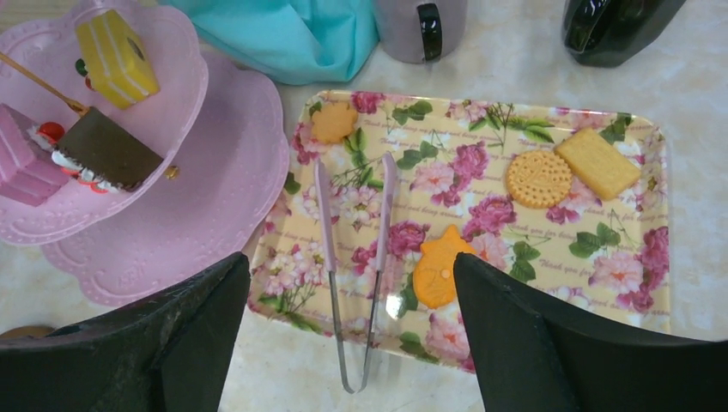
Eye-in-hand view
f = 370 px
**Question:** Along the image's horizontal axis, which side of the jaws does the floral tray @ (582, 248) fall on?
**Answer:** right

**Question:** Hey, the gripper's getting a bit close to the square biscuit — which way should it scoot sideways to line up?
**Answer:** right

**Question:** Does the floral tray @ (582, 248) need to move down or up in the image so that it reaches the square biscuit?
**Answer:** up

